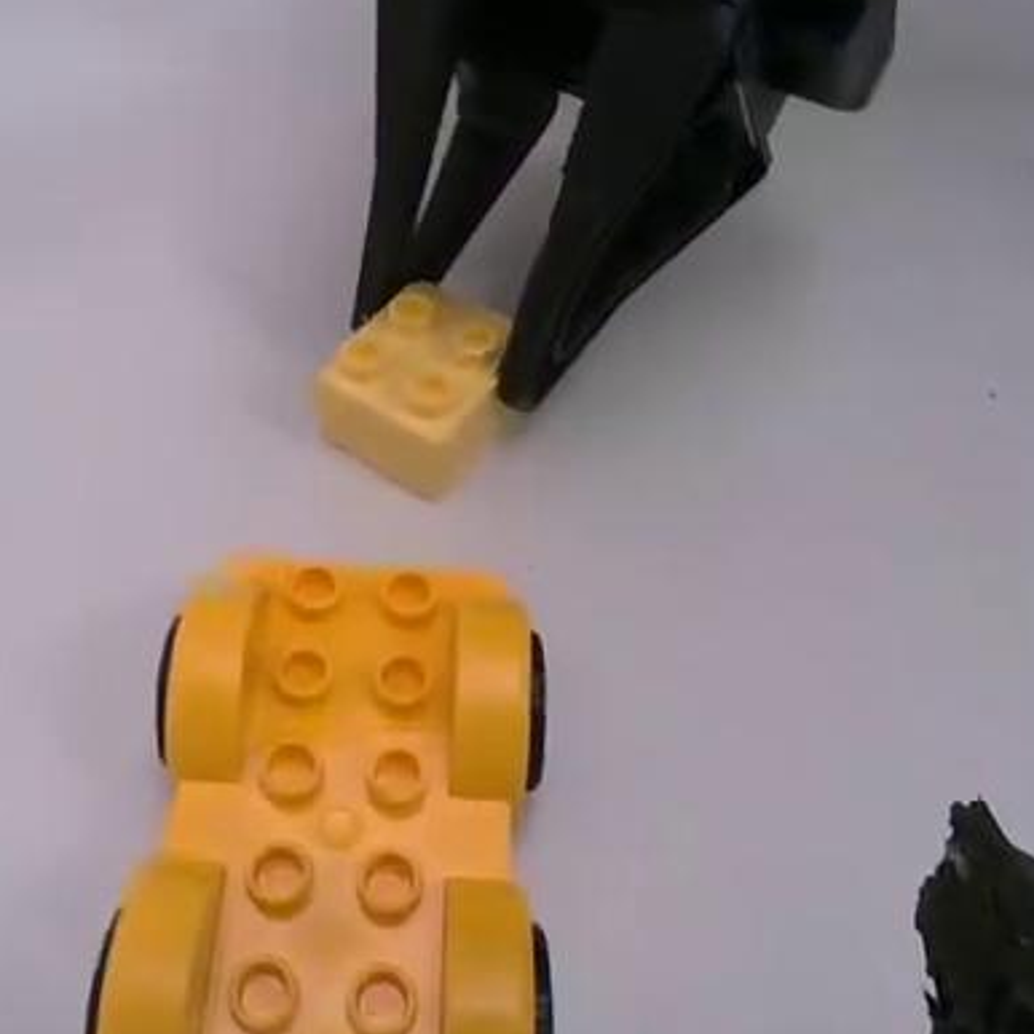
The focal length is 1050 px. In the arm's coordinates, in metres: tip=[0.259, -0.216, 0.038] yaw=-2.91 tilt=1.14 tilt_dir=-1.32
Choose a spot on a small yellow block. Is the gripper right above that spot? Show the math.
Small yellow block: at (405, 395)
Spot straight below the gripper: (425, 1027)
Error right in the picture ≈ -0.002 m
Error up in the picture ≈ 0.114 m
Picture right, in the arm's axes = (cos(yaw), sin(yaw)) = (cos(-2.91), sin(-2.91)) = (-0.973, -0.230)
Picture up, in the arm's axes = (-sin(yaw), cos(yaw)) = (0.230, -0.973)
Move = error right × picture right + error up × picture up = -0.002 × (-0.973, -0.230) + 0.114 × (0.230, -0.973) = (0.028, -0.110) m
Target = tip + move = (0.259, -0.216) + (0.028, -0.110) = (0.287, -0.326) m
Length of the move = √(0.028² + (-0.110)²) = 0.114 m
Lined up (within 0.02 m)? 0.114 ≥ 0.02, so no
